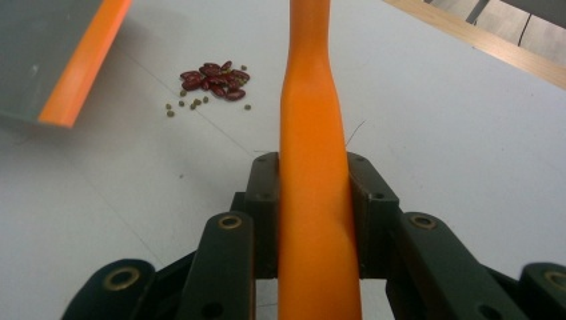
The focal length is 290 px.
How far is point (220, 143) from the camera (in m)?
0.22
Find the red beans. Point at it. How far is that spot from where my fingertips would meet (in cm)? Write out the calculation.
Where the fingertips would meet: pixel (305, 182), depth ≈ 11.2 cm
Red beans: pixel (214, 79), depth ≈ 24.6 cm
Forward = object depth - fingertip depth = 24.6 - 11.2 = 13.4 cm
Right of the fingertips ≈ -6.6 cm
Down from the fingertips ≈ -7.8 cm
Distance = √(forward² + right² + down²) = √(13.4² + (-6.6)² + (-7.8)²) = 16.9 cm
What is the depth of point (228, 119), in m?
0.23
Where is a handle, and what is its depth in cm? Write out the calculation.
Location: (314, 134)
Opposite edges: (279, 159), (346, 159)
Apparent span = 346 - 279 = 67 px
True span ≈ 2.2 cm
Depth = focal length · true span / apparent span = 290 · 2.2 / 67 = 9.5 cm
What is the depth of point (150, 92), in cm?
23.9
